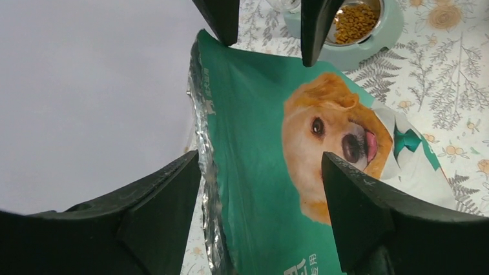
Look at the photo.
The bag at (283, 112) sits four centimetres from the gripper's fingertips.
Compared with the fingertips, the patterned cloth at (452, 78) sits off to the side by twenty-eight centimetres to the right.
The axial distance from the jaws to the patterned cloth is twenty-three centimetres.
